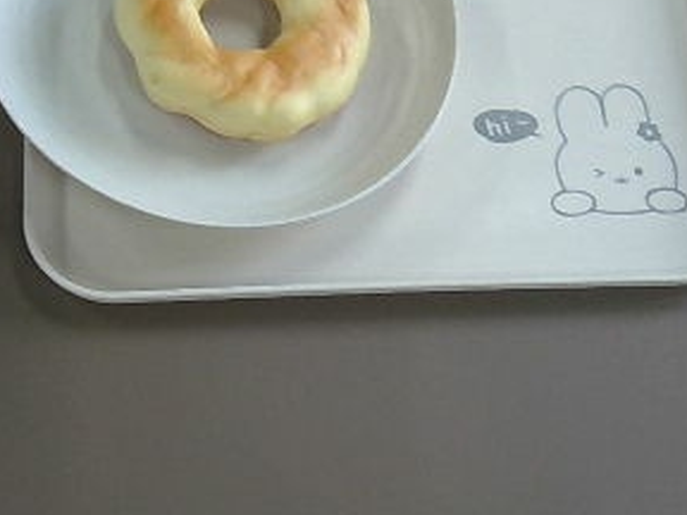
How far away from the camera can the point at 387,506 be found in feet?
1.36

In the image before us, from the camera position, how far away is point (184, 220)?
41.6 cm

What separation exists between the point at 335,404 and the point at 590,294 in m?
0.12

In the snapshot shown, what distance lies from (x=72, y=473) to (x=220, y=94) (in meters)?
0.16

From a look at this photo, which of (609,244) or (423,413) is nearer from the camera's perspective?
(423,413)

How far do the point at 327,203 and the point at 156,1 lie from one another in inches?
4.23

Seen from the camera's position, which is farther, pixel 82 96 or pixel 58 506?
pixel 82 96

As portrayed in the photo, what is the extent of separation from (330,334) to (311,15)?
0.432 feet

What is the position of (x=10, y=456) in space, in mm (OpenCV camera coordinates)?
(-124, 74, 405)

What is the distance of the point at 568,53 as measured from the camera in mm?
505

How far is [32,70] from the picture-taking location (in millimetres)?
450

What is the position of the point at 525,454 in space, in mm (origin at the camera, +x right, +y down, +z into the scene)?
(70, 76, 428)

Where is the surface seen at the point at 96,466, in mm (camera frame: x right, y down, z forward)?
(-92, 78, 407)

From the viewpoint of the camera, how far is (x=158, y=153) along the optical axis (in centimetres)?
45.1

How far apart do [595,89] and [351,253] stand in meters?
0.14

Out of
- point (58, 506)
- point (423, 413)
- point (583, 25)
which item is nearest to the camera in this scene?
point (58, 506)

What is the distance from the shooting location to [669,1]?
20.57 inches

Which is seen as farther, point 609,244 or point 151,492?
point 609,244

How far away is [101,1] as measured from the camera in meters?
0.47

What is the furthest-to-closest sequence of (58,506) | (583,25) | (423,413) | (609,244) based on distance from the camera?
(583,25)
(609,244)
(423,413)
(58,506)

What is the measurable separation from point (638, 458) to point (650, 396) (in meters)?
0.03

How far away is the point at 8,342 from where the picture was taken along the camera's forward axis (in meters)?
0.42

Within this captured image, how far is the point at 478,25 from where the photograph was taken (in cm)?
50.5
